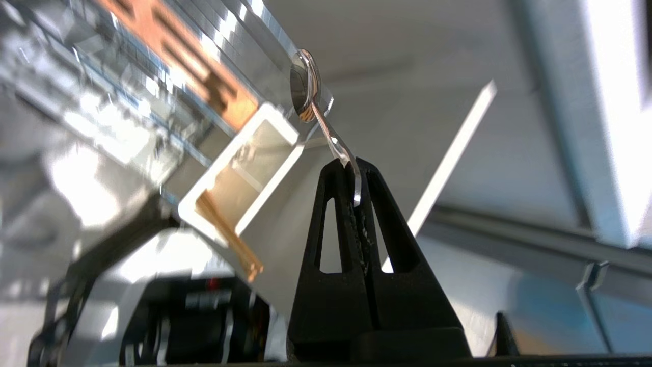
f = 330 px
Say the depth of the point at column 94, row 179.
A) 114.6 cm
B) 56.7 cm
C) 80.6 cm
C)
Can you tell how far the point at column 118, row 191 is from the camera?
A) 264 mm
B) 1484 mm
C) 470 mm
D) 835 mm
D)
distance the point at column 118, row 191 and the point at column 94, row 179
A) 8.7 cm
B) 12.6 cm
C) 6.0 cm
C)
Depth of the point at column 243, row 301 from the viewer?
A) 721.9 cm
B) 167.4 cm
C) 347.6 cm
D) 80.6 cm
D)
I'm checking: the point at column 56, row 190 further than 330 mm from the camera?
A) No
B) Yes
B)
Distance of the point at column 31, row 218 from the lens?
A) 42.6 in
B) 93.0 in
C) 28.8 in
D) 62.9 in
C)
